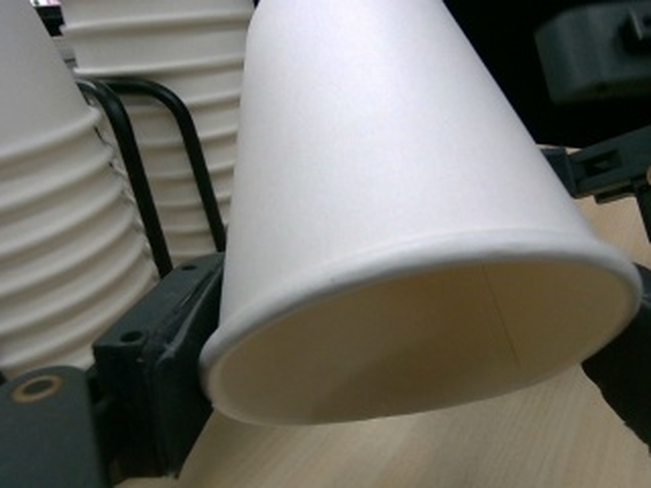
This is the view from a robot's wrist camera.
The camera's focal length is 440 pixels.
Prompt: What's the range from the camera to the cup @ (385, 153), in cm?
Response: 6.2 cm

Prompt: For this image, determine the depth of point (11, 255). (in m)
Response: 0.133 m

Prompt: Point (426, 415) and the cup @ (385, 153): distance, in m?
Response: 0.146 m

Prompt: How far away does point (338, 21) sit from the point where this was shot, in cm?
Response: 8.4 cm

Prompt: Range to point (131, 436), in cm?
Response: 6.9 cm

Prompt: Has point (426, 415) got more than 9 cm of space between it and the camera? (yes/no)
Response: Yes

